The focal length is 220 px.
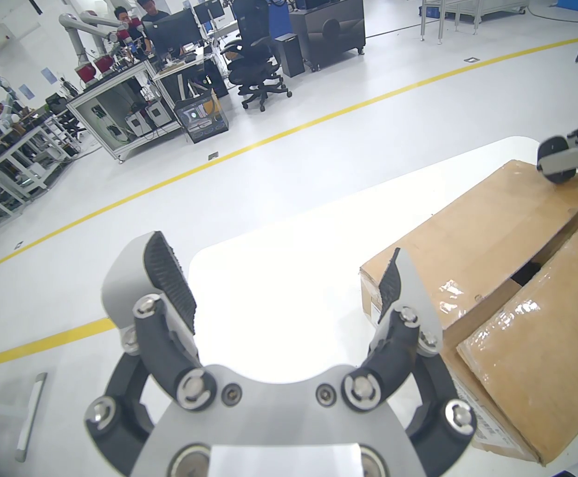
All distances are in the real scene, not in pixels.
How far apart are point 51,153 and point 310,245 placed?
18.182ft

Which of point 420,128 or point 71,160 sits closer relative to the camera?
point 420,128

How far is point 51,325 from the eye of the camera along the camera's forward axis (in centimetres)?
144.3

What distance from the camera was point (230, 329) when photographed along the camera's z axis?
0.467 metres

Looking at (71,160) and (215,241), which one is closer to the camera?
(215,241)

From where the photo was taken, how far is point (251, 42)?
251.8 cm

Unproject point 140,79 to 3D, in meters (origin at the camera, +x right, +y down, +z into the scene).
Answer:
(-2.196, -2.352, 3.040)

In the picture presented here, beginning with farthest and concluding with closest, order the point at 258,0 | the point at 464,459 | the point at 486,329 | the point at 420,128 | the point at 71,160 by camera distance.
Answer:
the point at 71,160, the point at 258,0, the point at 420,128, the point at 464,459, the point at 486,329

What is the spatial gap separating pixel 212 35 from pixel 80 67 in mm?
2084

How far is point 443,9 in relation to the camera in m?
2.517

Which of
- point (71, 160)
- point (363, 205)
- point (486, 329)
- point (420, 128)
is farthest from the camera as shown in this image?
point (71, 160)

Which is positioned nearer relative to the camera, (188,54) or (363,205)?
(363,205)

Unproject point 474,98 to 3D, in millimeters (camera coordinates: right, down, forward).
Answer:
(1563, -1179, 1780)

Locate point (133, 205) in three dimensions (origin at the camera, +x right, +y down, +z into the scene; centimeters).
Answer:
(-157.5, -34.0, 215.0)

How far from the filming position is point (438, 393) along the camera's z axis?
0.073m

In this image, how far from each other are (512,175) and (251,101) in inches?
125.39

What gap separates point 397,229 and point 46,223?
152.90 inches

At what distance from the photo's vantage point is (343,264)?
487mm

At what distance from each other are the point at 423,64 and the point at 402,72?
29.0 centimetres

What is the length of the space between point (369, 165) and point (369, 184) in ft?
0.694

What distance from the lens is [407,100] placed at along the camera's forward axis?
2012 millimetres

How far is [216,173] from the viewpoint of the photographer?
208.6 centimetres

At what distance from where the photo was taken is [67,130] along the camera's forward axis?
3981mm
